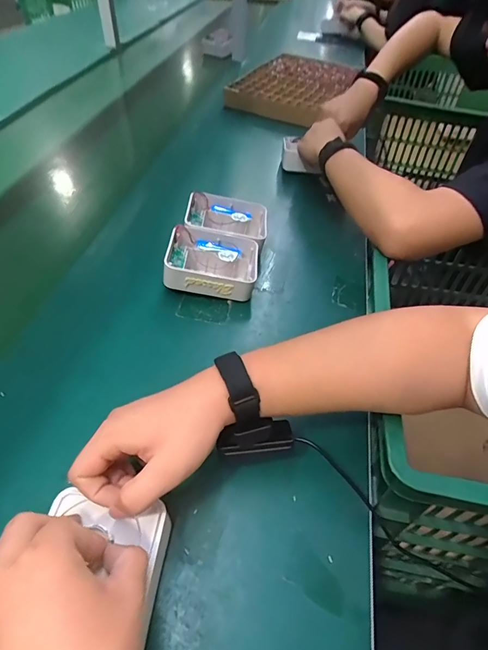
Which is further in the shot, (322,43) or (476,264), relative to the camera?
(322,43)

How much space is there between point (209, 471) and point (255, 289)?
0.279m

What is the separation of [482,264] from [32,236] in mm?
897

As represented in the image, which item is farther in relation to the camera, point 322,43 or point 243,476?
point 322,43

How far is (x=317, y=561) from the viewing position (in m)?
0.354

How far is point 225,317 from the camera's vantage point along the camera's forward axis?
547mm

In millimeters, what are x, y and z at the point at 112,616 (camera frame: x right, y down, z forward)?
(-77, 170, 230)

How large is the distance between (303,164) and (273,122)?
290mm

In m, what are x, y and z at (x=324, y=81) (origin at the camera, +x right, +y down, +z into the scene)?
(0.222, -0.675, 1.095)

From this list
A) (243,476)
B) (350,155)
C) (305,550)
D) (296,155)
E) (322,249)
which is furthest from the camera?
(296,155)

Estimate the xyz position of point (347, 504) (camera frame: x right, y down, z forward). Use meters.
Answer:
(0.100, 0.173, 0.382)

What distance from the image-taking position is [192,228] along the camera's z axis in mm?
586

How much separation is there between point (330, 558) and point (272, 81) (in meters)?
1.120

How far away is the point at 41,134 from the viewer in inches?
55.89

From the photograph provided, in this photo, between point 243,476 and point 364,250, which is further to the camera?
point 364,250

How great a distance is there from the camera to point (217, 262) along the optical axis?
0.558 metres

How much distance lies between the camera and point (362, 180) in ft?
1.764

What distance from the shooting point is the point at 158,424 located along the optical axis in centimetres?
32.9

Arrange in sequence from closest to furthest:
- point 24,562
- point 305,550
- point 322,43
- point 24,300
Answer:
point 24,562 < point 305,550 < point 24,300 < point 322,43

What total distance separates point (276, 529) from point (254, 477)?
51mm

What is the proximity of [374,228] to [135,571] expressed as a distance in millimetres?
473

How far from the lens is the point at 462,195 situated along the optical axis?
497 mm

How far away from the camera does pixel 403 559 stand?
20.95 inches
